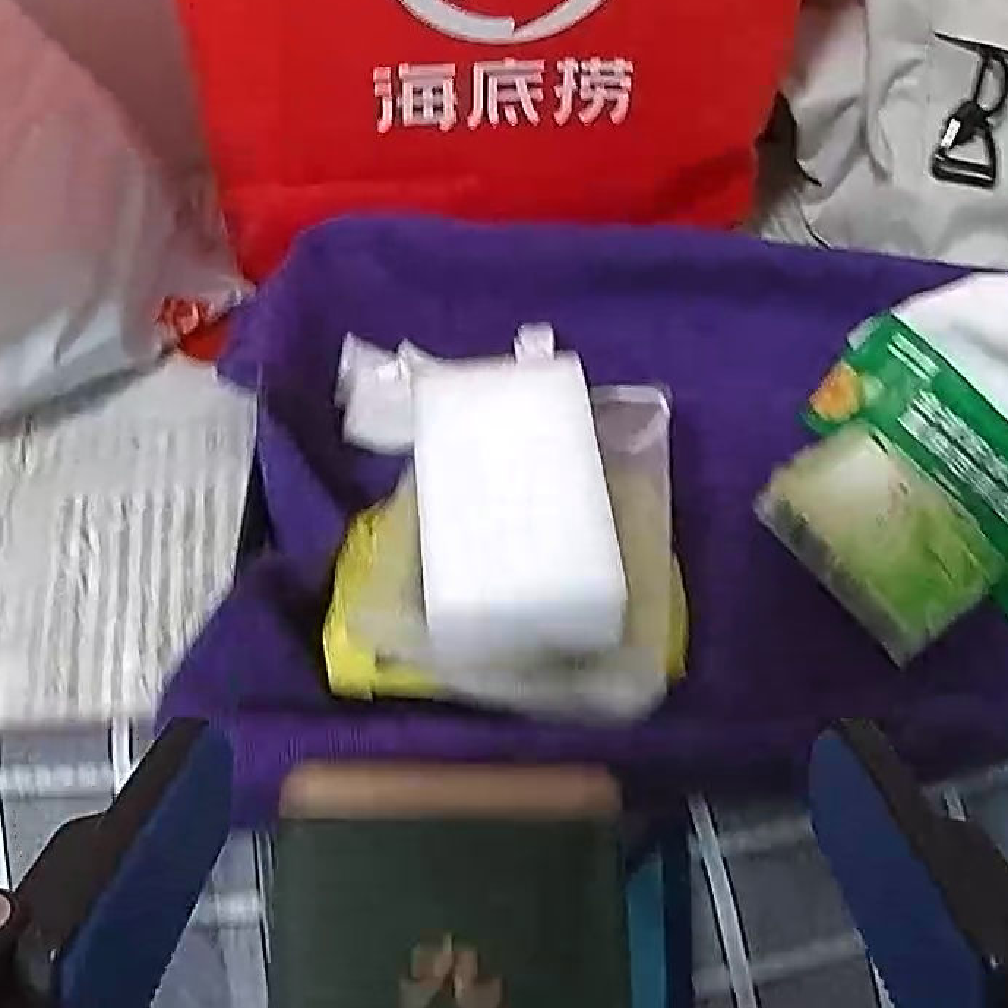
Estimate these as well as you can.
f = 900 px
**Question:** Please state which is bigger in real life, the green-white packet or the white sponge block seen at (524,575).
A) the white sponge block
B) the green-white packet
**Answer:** B

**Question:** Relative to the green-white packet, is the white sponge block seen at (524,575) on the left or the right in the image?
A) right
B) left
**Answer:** B

